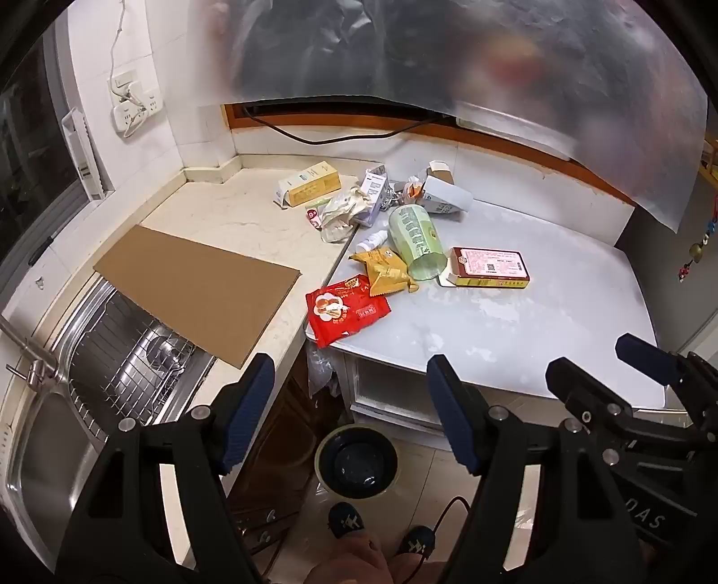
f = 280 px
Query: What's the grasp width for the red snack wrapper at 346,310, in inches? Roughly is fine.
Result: 4 inches
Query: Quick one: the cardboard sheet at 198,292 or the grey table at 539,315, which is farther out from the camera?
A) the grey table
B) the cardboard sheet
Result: B)
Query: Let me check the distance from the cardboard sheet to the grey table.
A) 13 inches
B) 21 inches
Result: B)
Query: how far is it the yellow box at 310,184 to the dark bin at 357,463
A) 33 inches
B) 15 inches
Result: A)
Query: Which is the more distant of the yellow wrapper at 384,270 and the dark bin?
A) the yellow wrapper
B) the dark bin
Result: B)
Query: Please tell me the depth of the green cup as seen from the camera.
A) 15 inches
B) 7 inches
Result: A)
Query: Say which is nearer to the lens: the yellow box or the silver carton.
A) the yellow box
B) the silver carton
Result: B)
